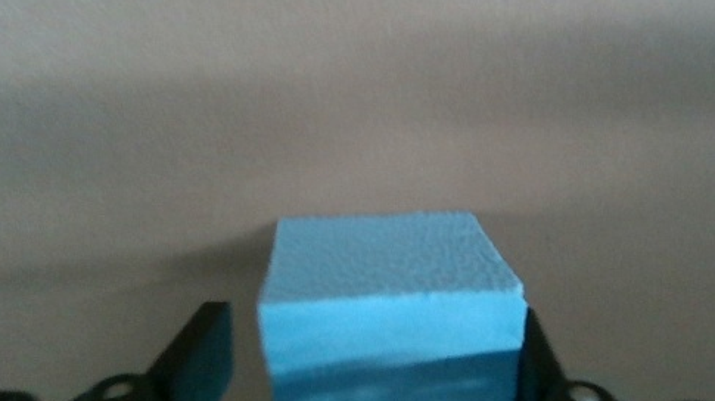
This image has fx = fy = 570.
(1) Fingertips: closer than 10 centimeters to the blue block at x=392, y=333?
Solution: Yep
